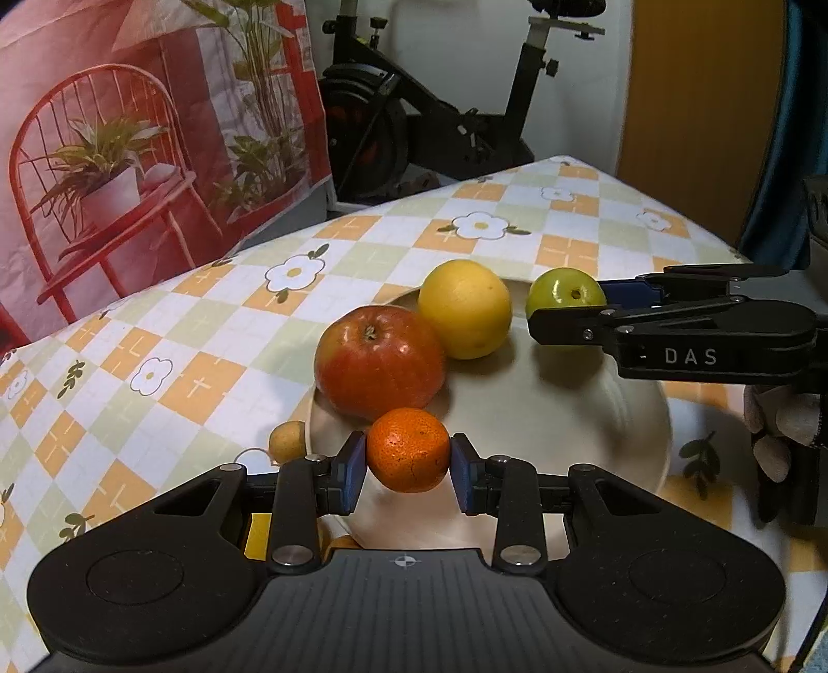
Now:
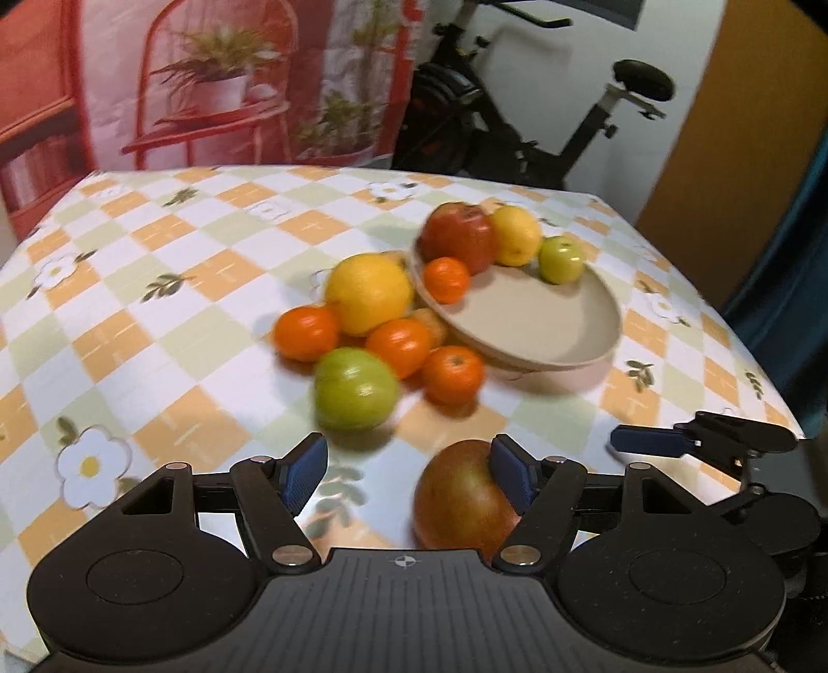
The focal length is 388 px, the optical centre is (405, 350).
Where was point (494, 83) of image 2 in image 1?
[409, 61]
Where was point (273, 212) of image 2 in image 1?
[156, 375]
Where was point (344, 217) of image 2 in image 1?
[236, 351]
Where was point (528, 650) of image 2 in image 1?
on the gripper
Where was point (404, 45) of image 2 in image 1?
[296, 59]
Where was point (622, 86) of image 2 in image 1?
[546, 14]
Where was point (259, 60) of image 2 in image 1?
[139, 143]
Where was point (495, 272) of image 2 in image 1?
[456, 382]
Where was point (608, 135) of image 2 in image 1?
[551, 72]
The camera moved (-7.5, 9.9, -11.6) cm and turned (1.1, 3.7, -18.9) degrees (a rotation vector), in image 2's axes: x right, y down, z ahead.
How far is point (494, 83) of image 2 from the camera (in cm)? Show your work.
In image 1: (409, 61)
Lens distortion: too large to triangulate
Depth ≈ 125.5 cm
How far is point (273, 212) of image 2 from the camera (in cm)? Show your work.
In image 1: (156, 375)
Lens distortion: too large to triangulate
Depth ≈ 36.6 cm
